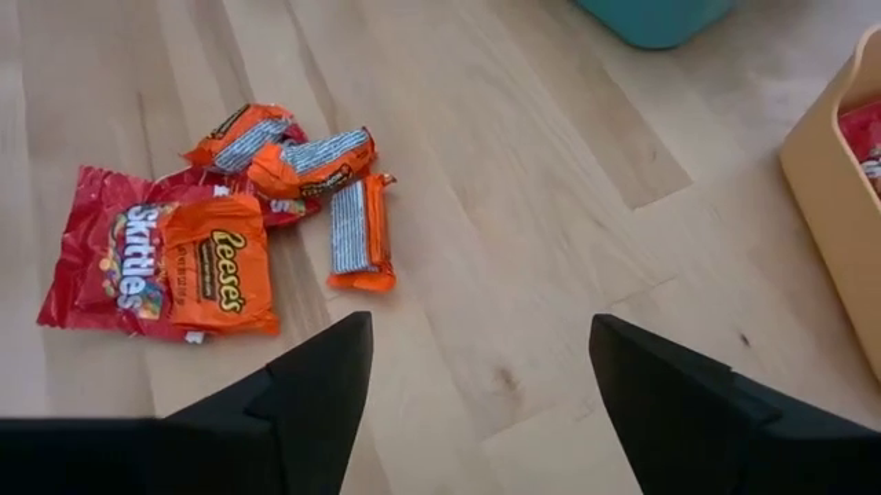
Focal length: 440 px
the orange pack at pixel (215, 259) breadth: 4.8 cm
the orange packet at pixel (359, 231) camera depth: 23.7 cm
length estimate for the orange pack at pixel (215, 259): 6.8 cm
